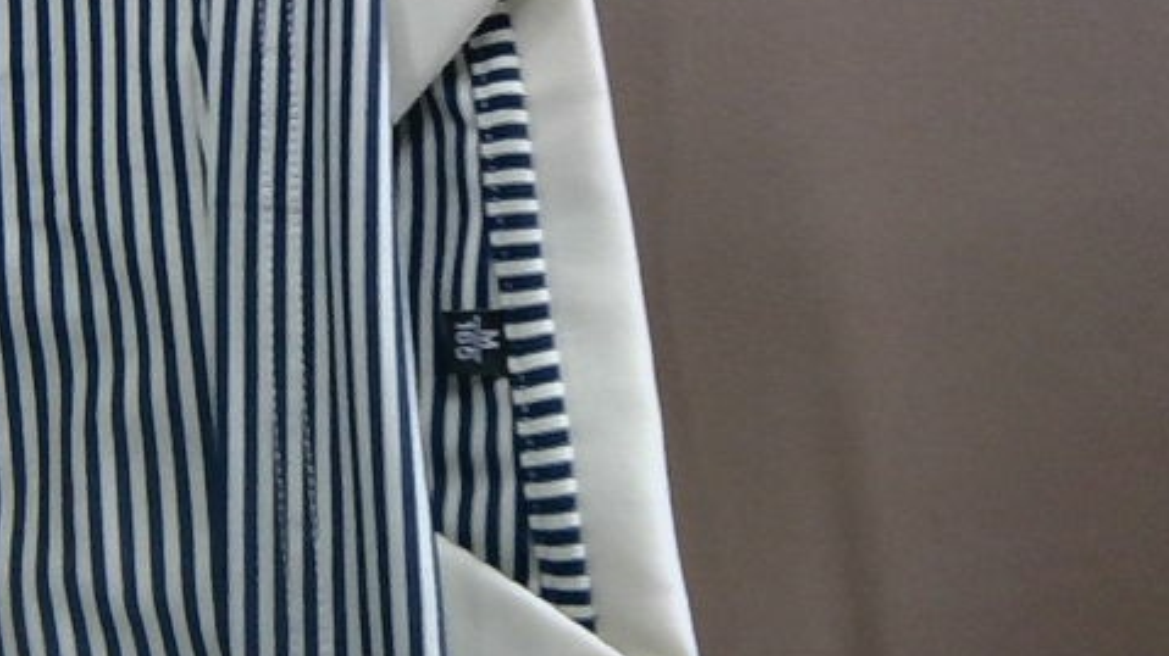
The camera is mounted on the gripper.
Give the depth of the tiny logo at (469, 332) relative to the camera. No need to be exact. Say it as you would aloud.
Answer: Twenty-four centimetres
